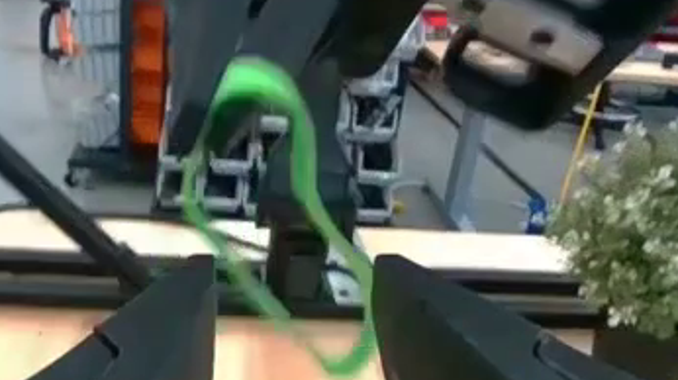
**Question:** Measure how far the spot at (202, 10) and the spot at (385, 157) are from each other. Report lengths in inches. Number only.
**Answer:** 86.9

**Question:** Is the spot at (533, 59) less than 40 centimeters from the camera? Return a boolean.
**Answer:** True

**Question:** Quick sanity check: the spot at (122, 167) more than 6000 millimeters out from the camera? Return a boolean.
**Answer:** False

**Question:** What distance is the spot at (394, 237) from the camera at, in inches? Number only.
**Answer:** 29.6

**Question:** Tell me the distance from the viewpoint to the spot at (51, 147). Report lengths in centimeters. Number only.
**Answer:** 271.3

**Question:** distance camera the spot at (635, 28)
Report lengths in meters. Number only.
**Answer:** 0.169

